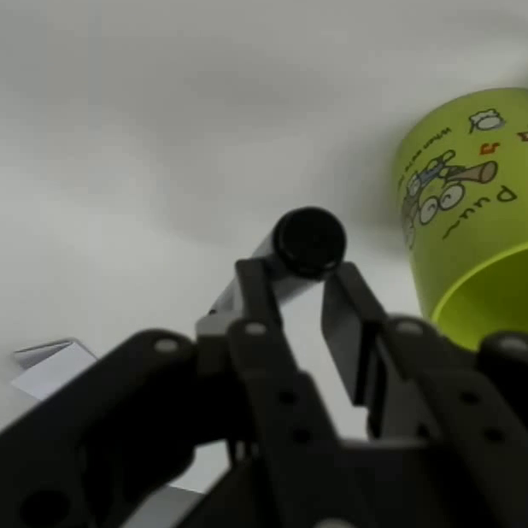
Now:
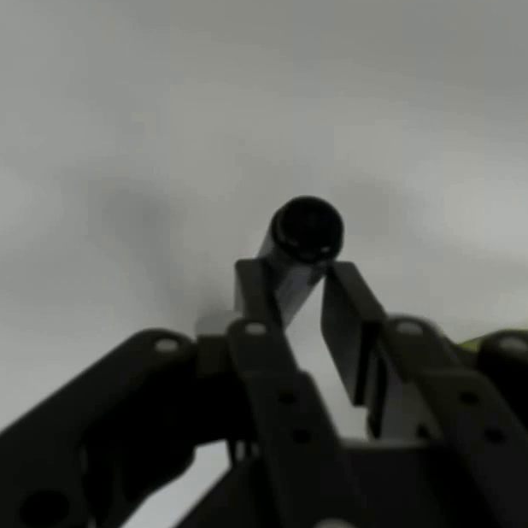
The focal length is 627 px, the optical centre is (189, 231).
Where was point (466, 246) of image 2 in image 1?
[454, 1]
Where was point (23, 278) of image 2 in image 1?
[51, 40]
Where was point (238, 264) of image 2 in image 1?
on the gripper
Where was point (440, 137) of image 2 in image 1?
out of view
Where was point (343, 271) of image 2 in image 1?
on the gripper
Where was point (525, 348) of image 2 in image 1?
on the gripper
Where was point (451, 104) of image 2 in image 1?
out of view
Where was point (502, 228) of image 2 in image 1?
out of view
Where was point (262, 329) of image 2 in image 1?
on the gripper
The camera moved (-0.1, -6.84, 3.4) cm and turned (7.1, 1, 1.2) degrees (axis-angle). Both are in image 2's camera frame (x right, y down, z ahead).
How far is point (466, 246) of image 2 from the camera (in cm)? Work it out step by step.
Match in image 1: (454, 1)
Lens distortion: small
With the camera's turn undone = (454, 1) rotated by (-7.1, -1, -1.2) degrees = (428, 82)
Parallax in y = 82 - 246 = -164 px
Pixels from centre = 82 - 231 = -149 px
Depth = (focal length * move down - pixels from centre * move ahead) / parallax = (627 * (-6.84) - (-149) * 3.4) / (-164) = (-4288.68 - (-506.6)) / (-164) = -3782.08 / (-164) = 23.1 cm
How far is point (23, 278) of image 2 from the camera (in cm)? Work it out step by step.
Match in image 1: (51, 40)
Lens distortion: small
With the camera's turn undone = (51, 40) rotated by (-7.1, -1, -1.2) degrees = (41, 125)
Parallax in y = 125 - 278 = -153 px
Pixels from centre = 125 - 231 = -106 px
Depth = (focal length * move down - pixels from centre * move ahead) / parallax = (627 * (-6.84) - (-106) * 3.4) / (-153) = (-4288.68 - (-360.4)) / (-153) = -3928.28 / (-153) = 25.7 cm
